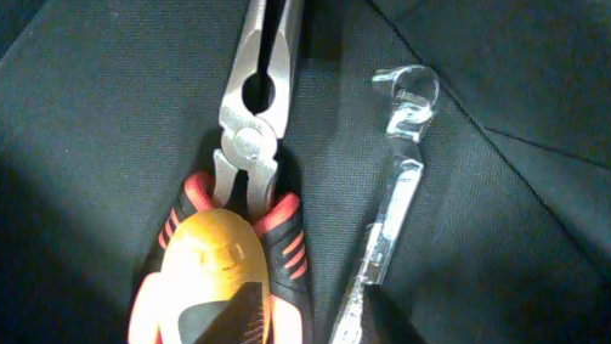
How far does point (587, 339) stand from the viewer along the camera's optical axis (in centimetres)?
13.0

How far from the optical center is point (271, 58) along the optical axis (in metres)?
0.11

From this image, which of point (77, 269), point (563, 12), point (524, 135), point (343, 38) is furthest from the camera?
point (77, 269)

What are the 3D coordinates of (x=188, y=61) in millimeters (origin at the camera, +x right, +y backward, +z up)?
(-36, -121, 34)

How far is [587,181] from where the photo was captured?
0.08 metres

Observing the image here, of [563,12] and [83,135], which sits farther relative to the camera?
[83,135]

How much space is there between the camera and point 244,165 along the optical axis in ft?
0.37

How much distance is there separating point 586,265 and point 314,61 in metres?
0.11

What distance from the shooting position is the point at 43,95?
12.7cm

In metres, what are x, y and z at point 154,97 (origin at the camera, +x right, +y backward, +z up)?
(-0.048, -0.125, 0.024)

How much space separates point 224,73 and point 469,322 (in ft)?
0.38

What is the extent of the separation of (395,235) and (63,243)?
11.6cm

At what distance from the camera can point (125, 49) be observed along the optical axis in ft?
0.40

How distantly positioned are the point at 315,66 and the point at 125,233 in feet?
0.28

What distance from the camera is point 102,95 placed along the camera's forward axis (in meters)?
0.13

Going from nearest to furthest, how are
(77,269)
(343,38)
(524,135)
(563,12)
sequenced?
(563,12), (524,135), (343,38), (77,269)

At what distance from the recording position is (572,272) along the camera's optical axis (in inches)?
5.04

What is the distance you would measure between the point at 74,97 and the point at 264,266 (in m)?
0.08

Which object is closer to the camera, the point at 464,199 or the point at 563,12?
the point at 563,12

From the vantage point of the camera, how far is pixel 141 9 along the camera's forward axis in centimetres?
11.8

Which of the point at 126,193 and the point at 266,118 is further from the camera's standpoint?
the point at 126,193

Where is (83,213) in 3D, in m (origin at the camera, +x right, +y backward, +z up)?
(-0.077, -0.138, -0.014)

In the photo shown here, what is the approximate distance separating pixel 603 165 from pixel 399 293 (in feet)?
0.27
